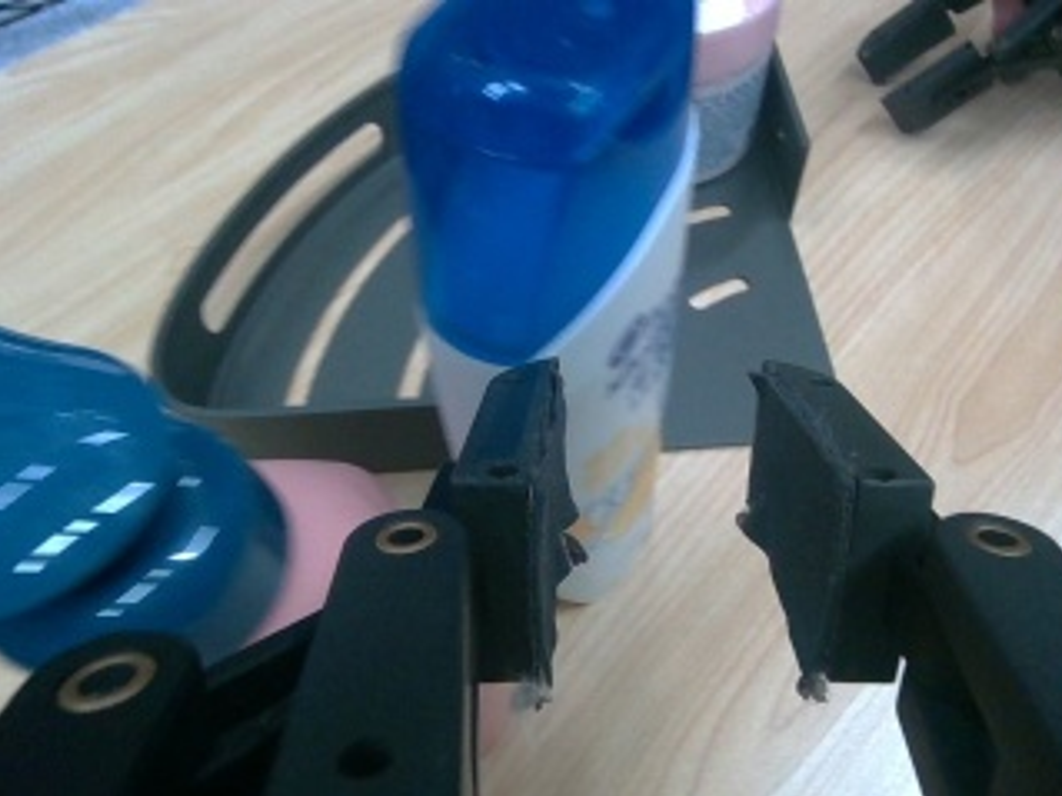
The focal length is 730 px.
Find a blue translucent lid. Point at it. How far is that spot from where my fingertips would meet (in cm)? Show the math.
Where the fingertips would meet: pixel (654, 448), depth ≈ 11.4 cm
Blue translucent lid: pixel (31, 461), depth ≈ 8.8 cm
Forward = object depth − fingertip depth = 8.8 − 11.4 = -2.6 cm
Right of the fingertips ≈ -7.9 cm
Down from the fingertips ≈ 0.0 cm
Total distance = √(forward² + right² + down²) = √((-2.6)² + (-7.9)² + 0.0²) = 8.3 cm
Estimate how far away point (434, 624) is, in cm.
6.1
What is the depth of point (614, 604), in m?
0.218
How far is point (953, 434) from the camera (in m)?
0.246
